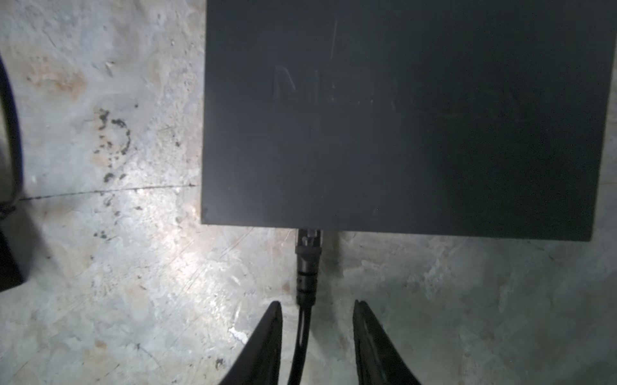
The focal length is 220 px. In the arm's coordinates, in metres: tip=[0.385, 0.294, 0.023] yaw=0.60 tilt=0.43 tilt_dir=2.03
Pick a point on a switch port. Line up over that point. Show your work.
Switch port: pixel (309, 234)
Spot straight below the gripper: (314, 308)
Gap right in the image ≈ -0.002 m
Gap up in the image ≈ 0.033 m
Image right, in the arm's axes = (cos(yaw), sin(yaw)) = (cos(0.60), sin(0.60)) = (0.825, 0.565)
Image up, in the arm's axes = (-sin(yaw), cos(yaw)) = (-0.565, 0.825)
Move = gap right · image right + gap up · image up = -0.002 · (0.825, 0.565) + 0.033 · (-0.565, 0.825) = (-0.020, 0.026) m
Target = tip + move = (0.385, 0.294) + (-0.020, 0.026) = (0.365, 0.320) m
Distance to move = √((-0.020)² + 0.026²) = 0.033 m
Lined up already (within 0.02 m)? 0.033 ≥ 0.02, so no
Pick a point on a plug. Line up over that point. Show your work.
Plug: pixel (308, 257)
Spot straight below the gripper: (314, 308)
Gap right in the image ≈ -0.002 m
Gap up in the image ≈ 0.025 m
Image right, in the arm's axes = (cos(yaw), sin(yaw)) = (cos(0.60), sin(0.60)) = (0.825, 0.565)
Image up, in the arm's axes = (-sin(yaw), cos(yaw)) = (-0.565, 0.825)
Move = gap right · image right + gap up · image up = -0.002 · (0.825, 0.565) + 0.025 · (-0.565, 0.825) = (-0.016, 0.019) m
Target = tip + move = (0.385, 0.294) + (-0.016, 0.019) = (0.369, 0.313) m
Distance to move = √((-0.016)² + 0.019²) = 0.025 m
Lined up already (within 0.02 m)? 0.025 ≥ 0.02, so no
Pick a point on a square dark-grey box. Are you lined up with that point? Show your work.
Square dark-grey box: pixel (400, 133)
Spot straight below the gripper: (314, 308)
Gap right in the image ≈ 0.034 m
Gap up in the image ≈ 0.070 m
Image right, in the arm's axes = (cos(yaw), sin(yaw)) = (cos(0.60), sin(0.60)) = (0.825, 0.565)
Image up, in the arm's axes = (-sin(yaw), cos(yaw)) = (-0.565, 0.825)
Move = gap right · image right + gap up · image up = 0.034 · (0.825, 0.565) + 0.070 · (-0.565, 0.825) = (-0.011, 0.077) m
Target = tip + move = (0.385, 0.294) + (-0.011, 0.077) = (0.374, 0.371) m
Distance to move = √((-0.011)² + 0.077²) = 0.078 m
Lined up (within 0.02 m)? 0.078 ≥ 0.02, so no
